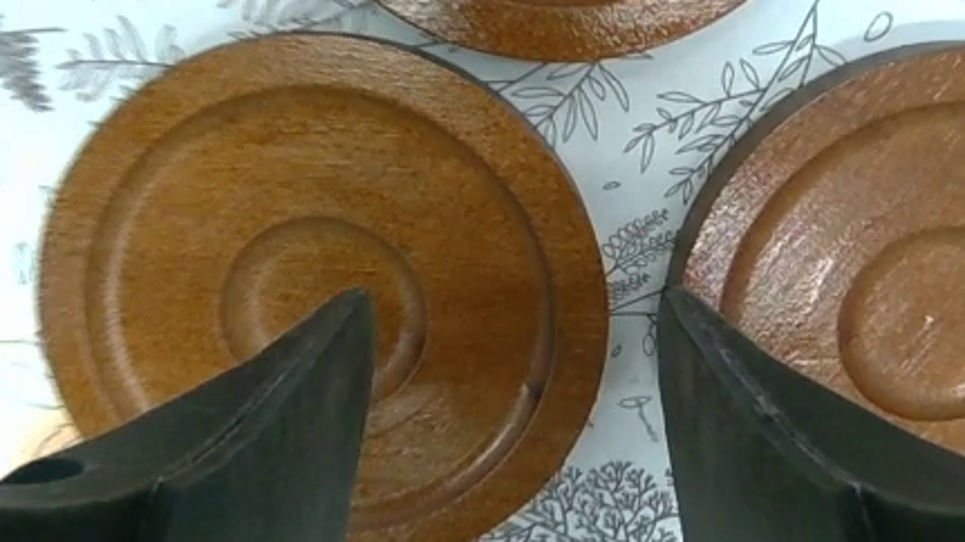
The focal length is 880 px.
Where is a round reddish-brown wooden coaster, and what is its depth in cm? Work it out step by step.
Position in the image: (285, 171)
Edges: (78, 155), (588, 412)
Size in pixels = sqrt((588 - 78)^2 + (412 - 155)^2) = 571 px
Physical size: about 10.7 cm
Depth = focal length * physical size / size in pixels = 880 * 10.7 / 571 = 16.5 cm
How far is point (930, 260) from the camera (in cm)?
16.9
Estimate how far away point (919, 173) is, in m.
0.164
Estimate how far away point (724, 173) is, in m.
0.168
